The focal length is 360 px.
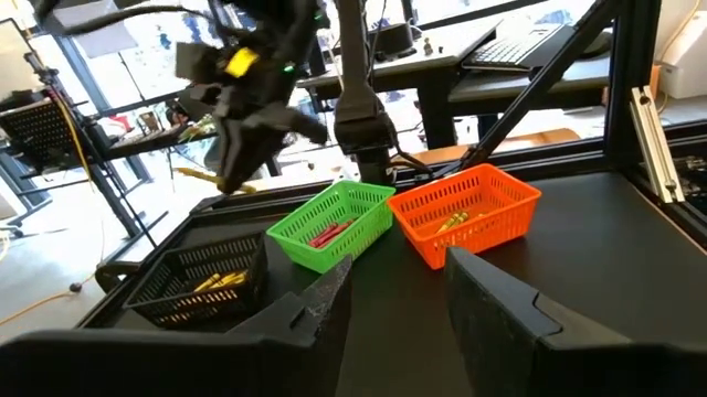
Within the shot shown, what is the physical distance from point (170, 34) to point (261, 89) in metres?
3.344

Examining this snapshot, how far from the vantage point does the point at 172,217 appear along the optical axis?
2854mm

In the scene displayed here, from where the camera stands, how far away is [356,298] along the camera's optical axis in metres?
0.406

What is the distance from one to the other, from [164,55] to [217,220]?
10.111 feet

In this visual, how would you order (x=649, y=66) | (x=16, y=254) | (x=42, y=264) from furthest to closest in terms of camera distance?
(x=16, y=254)
(x=42, y=264)
(x=649, y=66)

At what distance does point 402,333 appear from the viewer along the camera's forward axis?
34.9 centimetres

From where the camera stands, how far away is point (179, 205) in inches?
119.09

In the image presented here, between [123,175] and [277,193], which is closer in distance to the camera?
[277,193]

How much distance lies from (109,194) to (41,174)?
20.57 inches

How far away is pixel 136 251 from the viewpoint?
2.551 m

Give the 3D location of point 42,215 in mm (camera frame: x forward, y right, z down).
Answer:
(3393, -3016, 131)

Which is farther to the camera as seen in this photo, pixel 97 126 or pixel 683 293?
pixel 97 126

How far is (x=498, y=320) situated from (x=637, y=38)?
518 millimetres

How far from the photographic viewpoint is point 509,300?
2.72 inches

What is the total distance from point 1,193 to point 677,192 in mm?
4596

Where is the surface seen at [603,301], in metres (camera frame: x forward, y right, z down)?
(0.322, 0.225, 0.091)

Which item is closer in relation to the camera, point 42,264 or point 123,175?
point 42,264

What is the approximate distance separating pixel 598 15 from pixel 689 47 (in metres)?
2.756

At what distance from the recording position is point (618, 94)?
0.461 meters

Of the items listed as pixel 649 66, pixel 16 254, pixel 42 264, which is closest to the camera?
pixel 649 66

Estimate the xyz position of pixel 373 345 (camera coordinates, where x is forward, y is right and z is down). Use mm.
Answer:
(344, 17, 139)

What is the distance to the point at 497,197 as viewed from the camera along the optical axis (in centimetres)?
46.6

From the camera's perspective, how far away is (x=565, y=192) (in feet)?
1.573
